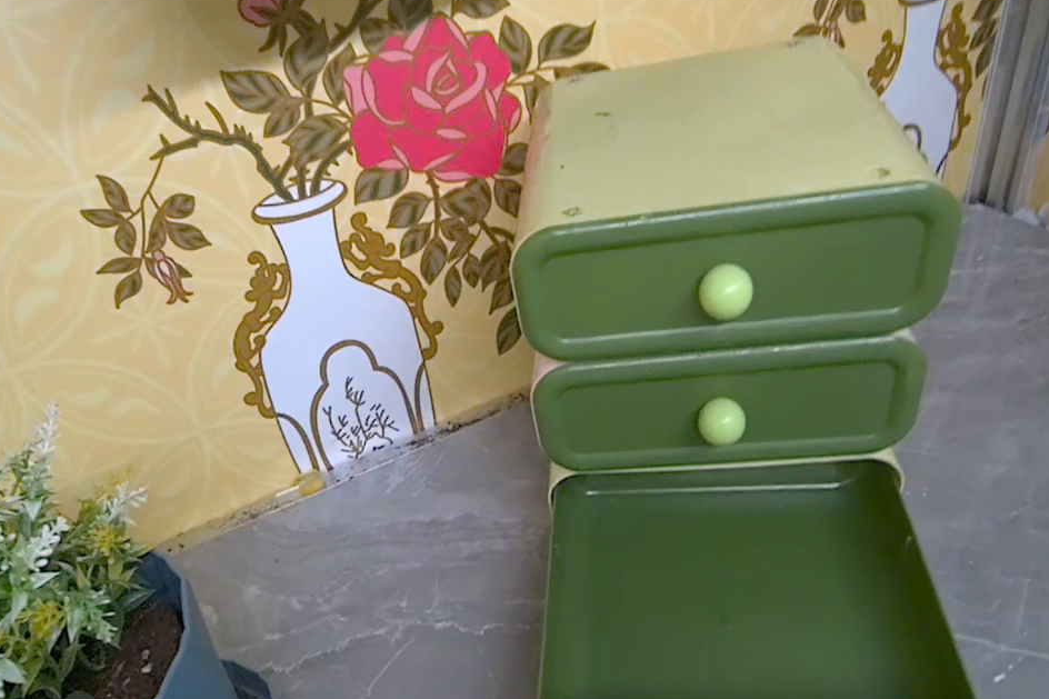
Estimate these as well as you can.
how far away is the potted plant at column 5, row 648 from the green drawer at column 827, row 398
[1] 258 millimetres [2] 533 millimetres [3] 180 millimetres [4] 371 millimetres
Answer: 4
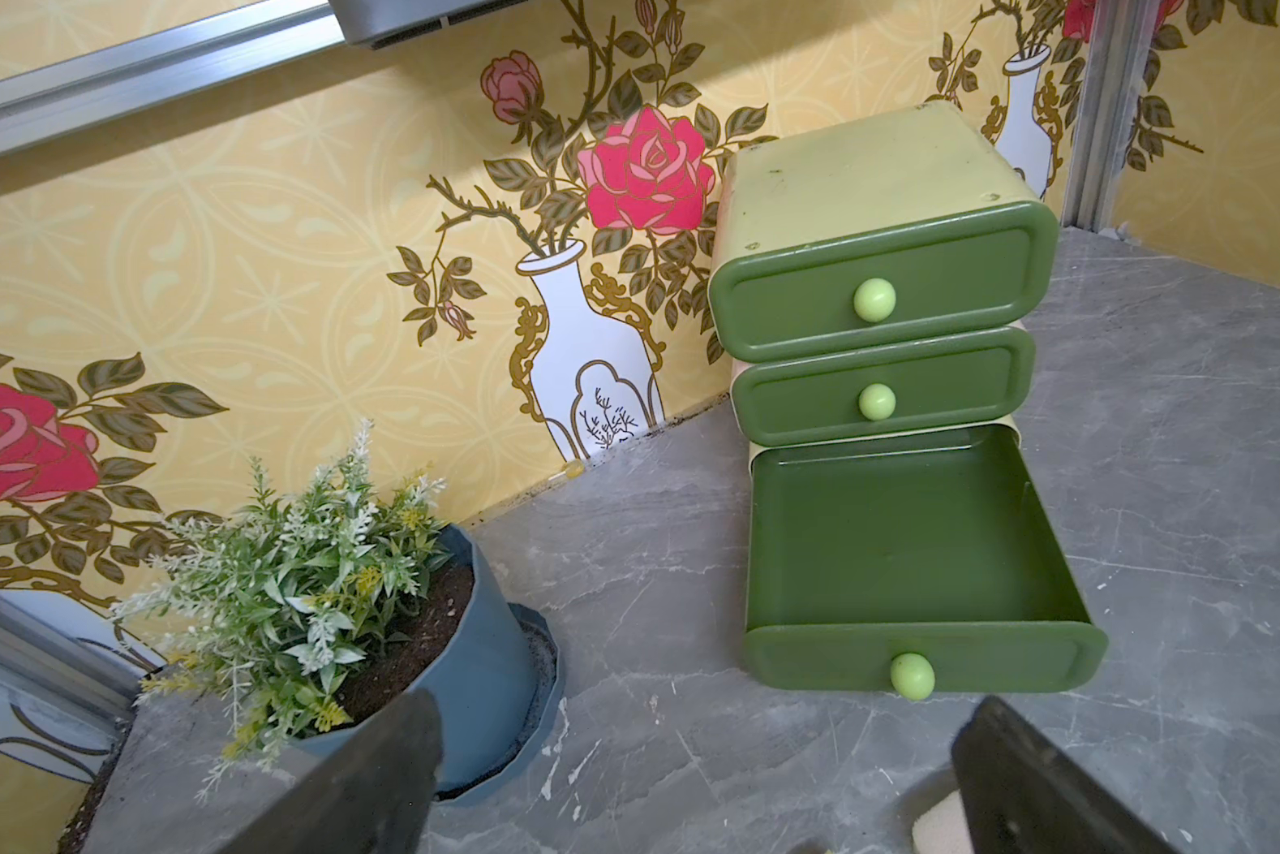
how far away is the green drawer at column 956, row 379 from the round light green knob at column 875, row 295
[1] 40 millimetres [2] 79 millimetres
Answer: 2
